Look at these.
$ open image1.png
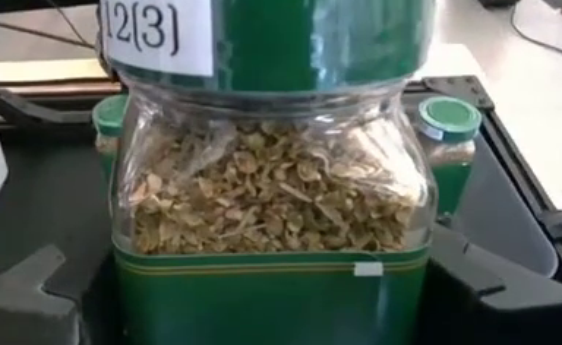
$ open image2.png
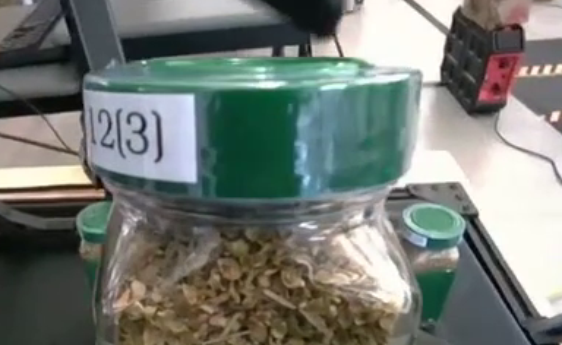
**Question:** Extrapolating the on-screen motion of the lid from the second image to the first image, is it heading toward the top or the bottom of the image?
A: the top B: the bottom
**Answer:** A: the top

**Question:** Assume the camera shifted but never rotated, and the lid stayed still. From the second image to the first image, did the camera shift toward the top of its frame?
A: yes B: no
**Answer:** B: no

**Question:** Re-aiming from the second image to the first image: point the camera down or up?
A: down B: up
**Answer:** A: down

